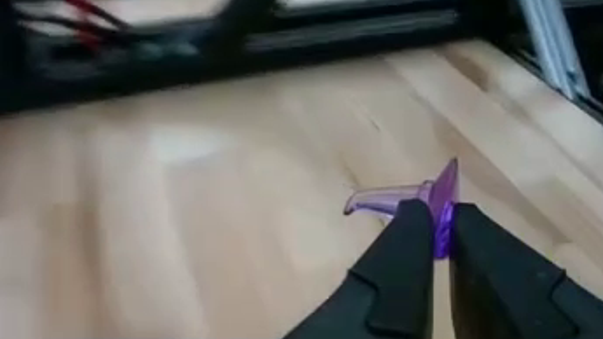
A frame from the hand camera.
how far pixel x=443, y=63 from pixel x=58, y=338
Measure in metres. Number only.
0.309
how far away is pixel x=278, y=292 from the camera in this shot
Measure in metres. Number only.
0.255
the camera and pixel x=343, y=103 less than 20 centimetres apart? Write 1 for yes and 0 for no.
0
